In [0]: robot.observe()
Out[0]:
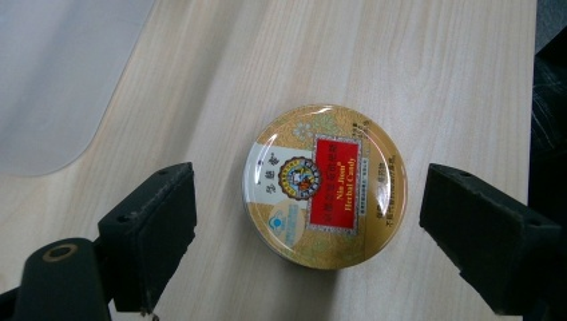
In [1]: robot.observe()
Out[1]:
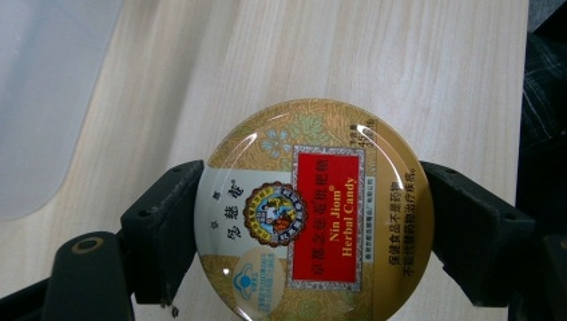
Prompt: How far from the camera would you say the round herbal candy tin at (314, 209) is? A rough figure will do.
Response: Somewhere near 8 centimeters.

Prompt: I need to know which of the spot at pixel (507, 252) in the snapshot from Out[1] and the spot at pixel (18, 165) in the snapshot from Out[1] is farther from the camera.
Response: Looks like the spot at pixel (18, 165) in the snapshot from Out[1].

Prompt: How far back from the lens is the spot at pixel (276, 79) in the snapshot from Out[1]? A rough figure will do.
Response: 15 centimeters from the camera.

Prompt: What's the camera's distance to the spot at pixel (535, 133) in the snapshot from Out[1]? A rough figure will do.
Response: I'd say 22 centimeters.

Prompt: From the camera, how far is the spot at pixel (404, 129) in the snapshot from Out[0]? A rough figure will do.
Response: Maybe 16 centimeters.

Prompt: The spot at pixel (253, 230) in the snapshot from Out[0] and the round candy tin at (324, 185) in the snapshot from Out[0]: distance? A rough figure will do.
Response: Roughly 4 centimeters in a straight line.

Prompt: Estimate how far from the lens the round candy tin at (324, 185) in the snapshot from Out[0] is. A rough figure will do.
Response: The depth is 12 centimeters.

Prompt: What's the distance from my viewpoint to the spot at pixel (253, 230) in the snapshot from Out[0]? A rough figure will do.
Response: Its depth is about 14 centimeters.

